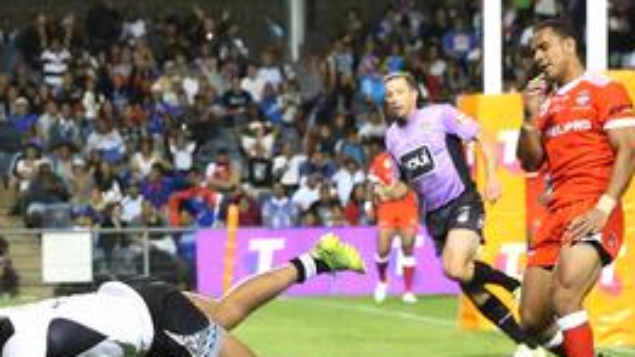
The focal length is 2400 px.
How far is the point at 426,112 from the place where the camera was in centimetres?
1737

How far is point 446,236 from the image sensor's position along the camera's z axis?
55.1ft

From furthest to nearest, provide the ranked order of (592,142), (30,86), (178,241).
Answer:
(30,86) > (178,241) > (592,142)

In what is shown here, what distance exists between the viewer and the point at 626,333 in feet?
63.7

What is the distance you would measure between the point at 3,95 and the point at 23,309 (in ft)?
87.4

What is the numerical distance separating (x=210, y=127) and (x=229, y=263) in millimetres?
6079

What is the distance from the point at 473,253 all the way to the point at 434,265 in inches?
602

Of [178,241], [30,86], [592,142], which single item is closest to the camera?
[592,142]

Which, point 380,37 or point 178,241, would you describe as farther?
point 380,37

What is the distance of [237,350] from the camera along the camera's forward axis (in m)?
11.2

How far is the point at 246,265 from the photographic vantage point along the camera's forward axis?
3097 centimetres

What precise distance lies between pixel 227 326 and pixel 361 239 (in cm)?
1957

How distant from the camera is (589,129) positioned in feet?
46.2

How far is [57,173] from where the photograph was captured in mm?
34349

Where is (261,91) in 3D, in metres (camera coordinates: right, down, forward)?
(-0.88, -1.38, 37.95)

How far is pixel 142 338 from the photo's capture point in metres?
11.0

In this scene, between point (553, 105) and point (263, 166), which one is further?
point (263, 166)

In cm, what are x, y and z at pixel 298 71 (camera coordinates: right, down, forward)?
(-31, -173, 3884)

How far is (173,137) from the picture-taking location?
118 ft

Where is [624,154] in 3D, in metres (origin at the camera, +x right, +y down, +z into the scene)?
(1.71, -0.13, 13.38)

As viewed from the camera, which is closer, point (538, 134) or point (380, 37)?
point (538, 134)

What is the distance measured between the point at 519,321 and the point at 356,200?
61.3ft

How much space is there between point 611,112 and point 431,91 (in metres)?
23.6
